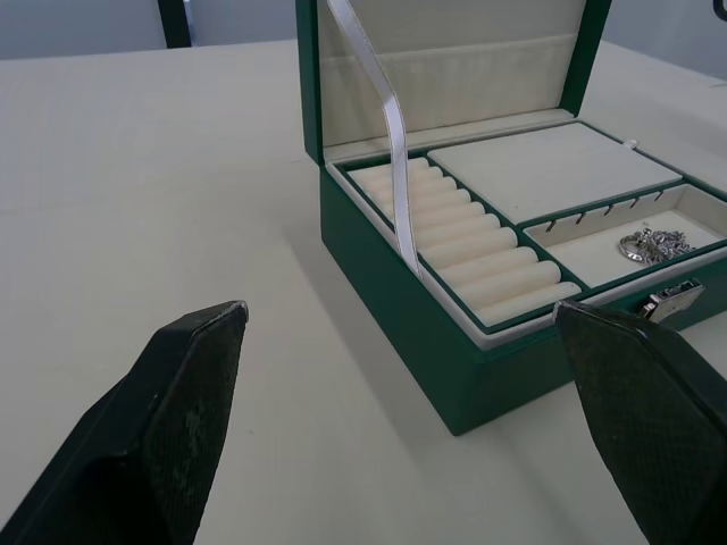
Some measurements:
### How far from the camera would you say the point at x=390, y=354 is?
0.243 metres

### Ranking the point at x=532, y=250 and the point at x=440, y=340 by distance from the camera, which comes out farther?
the point at x=532, y=250

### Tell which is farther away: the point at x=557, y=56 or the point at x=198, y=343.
the point at x=557, y=56

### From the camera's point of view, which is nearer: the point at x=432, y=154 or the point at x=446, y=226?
the point at x=446, y=226

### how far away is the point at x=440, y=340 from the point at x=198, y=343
0.136 metres

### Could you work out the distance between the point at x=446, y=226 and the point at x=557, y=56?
0.205 metres

